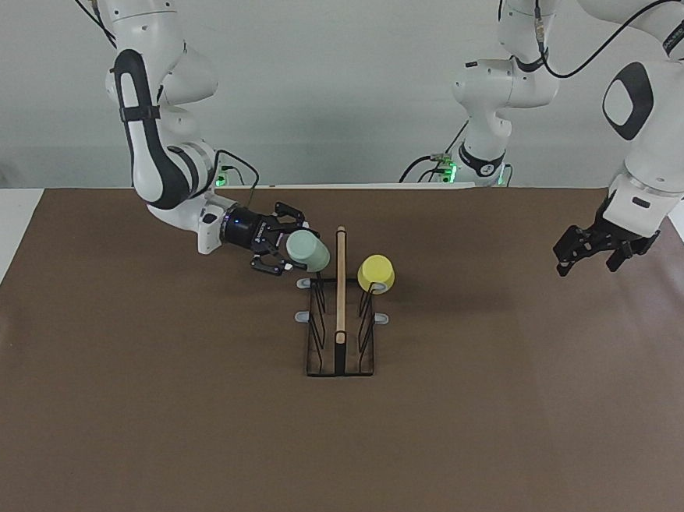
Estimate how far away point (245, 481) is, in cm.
82.7
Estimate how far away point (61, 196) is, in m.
1.208
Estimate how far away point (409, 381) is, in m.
0.941
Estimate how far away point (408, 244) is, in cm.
114.2
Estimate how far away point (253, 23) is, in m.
1.500
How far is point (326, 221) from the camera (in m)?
1.179
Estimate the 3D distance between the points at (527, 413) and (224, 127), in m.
1.460
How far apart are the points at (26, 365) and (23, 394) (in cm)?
6.4
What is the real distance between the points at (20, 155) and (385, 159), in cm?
143.4
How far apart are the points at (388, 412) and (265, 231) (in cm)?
41.8
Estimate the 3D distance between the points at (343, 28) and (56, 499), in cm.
147.1
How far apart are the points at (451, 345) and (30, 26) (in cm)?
157.5
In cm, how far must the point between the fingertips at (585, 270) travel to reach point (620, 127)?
25.8
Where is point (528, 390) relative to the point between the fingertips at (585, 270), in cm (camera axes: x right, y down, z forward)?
-4.7, 23.1, 12.2
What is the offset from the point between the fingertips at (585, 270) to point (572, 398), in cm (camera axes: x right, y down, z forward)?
3.4, 24.4, 11.5
